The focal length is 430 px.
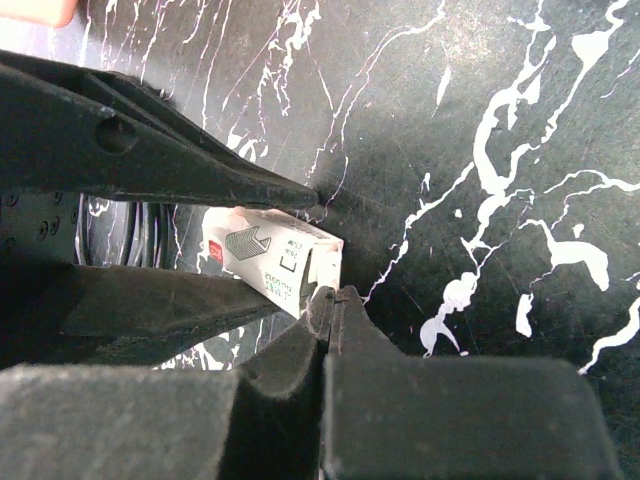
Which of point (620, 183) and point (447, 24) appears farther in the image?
point (447, 24)

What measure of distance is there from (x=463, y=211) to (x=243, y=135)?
11.3 cm

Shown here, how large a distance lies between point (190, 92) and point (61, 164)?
6.11 inches

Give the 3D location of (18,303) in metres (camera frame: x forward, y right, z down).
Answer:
(0.131, -0.086, 0.018)

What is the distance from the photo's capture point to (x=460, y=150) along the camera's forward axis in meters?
0.122

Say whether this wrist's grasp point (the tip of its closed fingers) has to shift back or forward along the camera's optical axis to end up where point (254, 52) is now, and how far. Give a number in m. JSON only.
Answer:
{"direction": "forward", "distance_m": 0.041}

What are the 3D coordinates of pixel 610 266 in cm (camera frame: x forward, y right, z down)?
(9.5, 6.8, 0.6)

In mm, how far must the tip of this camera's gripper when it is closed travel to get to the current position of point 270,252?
27

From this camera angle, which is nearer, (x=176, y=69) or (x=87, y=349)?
(x=87, y=349)

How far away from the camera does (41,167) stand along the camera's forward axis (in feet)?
0.278

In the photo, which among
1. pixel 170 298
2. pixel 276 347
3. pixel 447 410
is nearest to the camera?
pixel 447 410

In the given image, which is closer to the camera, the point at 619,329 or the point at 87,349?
the point at 619,329

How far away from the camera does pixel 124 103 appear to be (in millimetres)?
129

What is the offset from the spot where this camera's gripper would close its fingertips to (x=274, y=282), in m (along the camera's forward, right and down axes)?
(0.003, -0.021, -0.004)

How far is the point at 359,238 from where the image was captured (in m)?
0.150

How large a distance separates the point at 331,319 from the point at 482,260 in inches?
1.79

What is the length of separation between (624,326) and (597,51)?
64mm

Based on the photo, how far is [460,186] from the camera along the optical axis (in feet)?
0.400

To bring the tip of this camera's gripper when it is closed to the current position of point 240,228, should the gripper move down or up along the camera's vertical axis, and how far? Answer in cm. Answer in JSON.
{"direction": "up", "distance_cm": 2.3}

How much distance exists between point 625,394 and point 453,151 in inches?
2.97

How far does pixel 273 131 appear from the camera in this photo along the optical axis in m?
0.182

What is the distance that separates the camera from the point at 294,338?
0.096 m

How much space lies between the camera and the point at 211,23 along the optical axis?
214 mm

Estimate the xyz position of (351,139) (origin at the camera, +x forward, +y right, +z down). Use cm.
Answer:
(15.1, 1.1, -3.5)

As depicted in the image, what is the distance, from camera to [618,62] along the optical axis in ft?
0.304

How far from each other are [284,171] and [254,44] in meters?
0.059

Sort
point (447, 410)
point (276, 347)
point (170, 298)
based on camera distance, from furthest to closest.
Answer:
point (170, 298) > point (276, 347) > point (447, 410)
